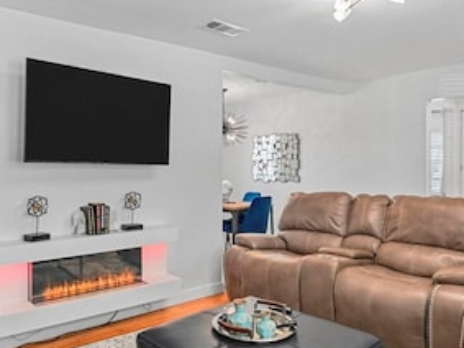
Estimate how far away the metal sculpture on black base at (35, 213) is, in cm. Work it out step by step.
Edge pixels: (33, 195), (36, 241)
Actual size ≈ 33.2 cm
Size in the image = √((36 - 33)² + (241 - 195)²) = 46 px
Focal length ≈ 450 px
Depth = focal length · actual size / size in the image = 450 · 33.2 / 46 = 324.8 cm
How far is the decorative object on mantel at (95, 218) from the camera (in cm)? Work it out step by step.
Edge pixels: (95, 202), (95, 235)
Actual size ≈ 25.5 cm
Size in the image = 235 - 202 = 33 px
Depth = focal length · actual size / size in the image = 450 · 25.5 / 33 = 347.7 cm
